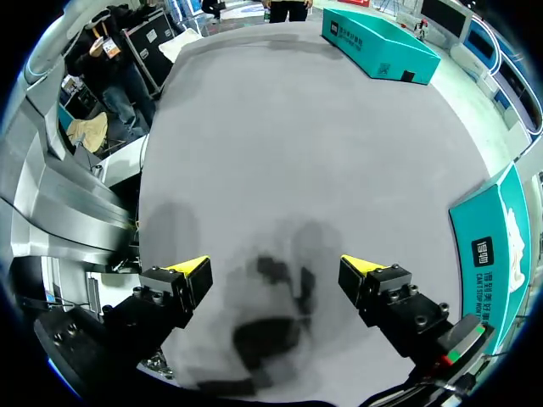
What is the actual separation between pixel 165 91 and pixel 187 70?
11.3cm

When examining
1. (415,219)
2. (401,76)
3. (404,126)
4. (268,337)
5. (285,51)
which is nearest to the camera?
(268,337)

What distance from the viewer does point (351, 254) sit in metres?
0.239

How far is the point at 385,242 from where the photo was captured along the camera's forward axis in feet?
0.787

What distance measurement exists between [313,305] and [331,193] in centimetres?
17.3

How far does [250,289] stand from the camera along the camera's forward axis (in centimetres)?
23.2

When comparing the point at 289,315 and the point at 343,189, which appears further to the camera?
the point at 343,189

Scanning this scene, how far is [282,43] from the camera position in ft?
1.568

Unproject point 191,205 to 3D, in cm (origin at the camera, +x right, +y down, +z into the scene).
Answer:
(-14.4, 1.8, 28.4)

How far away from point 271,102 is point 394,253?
376mm

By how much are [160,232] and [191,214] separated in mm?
73

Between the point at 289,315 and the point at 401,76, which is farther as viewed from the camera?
the point at 401,76

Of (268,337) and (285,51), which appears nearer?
(268,337)

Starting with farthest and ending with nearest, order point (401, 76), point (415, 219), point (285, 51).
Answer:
point (285, 51) → point (401, 76) → point (415, 219)

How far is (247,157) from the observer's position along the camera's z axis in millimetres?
308

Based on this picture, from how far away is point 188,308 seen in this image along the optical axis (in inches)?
2.73

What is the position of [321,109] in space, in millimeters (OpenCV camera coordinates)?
(97, -179, 339)

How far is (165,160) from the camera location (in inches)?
12.72

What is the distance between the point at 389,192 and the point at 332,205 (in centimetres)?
11.2

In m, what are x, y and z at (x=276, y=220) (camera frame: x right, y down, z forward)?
(0.001, 0.037, 0.266)

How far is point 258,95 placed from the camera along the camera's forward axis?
36.7 cm

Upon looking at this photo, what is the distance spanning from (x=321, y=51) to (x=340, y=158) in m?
0.446

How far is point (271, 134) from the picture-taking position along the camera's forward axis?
0.322 metres
